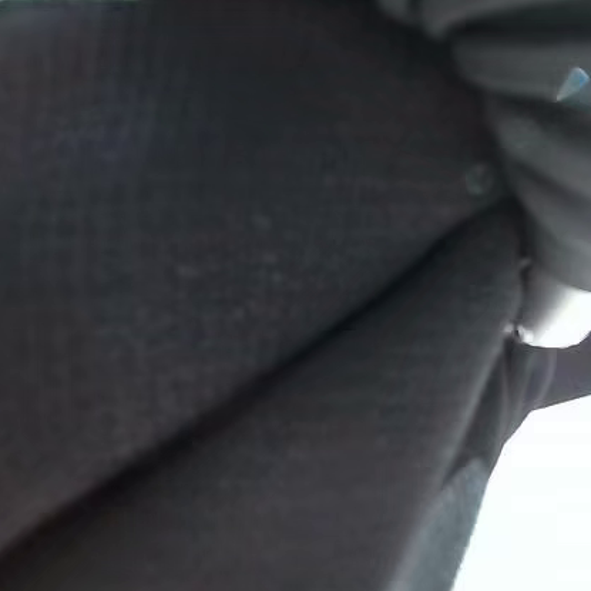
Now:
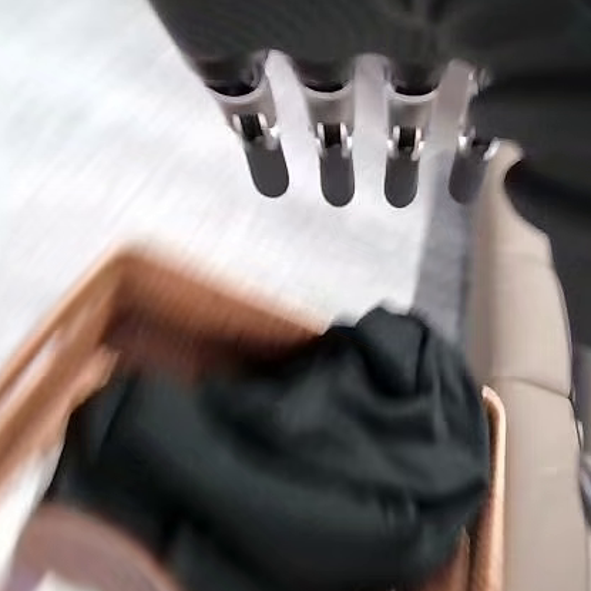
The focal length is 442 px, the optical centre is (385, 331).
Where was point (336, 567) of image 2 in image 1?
out of view
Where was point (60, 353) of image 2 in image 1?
out of view
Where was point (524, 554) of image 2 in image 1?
out of view
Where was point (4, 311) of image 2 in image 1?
out of view
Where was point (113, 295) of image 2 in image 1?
out of view
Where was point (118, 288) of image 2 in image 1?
out of view
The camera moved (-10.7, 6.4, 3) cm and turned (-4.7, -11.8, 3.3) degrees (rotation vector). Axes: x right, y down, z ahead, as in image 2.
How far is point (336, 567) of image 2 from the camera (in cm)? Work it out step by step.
Same point in image 1: out of view, so can't triangulate
Depth by eye ≈ 30.1 cm
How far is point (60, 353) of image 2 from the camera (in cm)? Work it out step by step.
Same point in image 1: out of view, so can't triangulate
Depth by eye ≈ 34.9 cm
